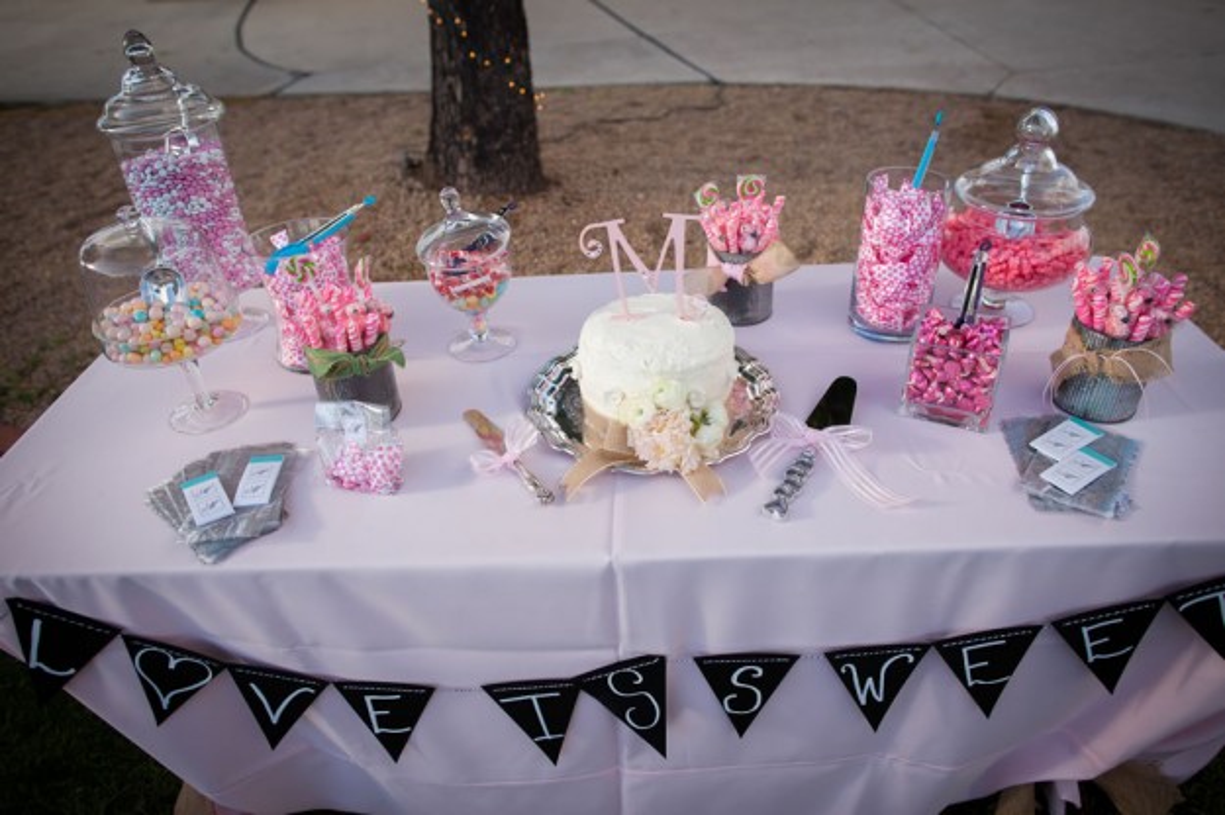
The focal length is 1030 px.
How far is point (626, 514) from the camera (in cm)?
129.1
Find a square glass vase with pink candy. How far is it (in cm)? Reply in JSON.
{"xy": [957, 359], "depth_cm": 136.5}
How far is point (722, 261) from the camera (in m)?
1.58
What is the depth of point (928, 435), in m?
1.40
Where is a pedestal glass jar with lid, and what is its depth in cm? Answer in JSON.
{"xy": [181, 161], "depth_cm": 172.2}
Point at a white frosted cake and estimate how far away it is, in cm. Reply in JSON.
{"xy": [659, 377], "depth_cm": 128.8}
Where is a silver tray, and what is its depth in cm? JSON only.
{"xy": [569, 408], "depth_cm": 144.5}
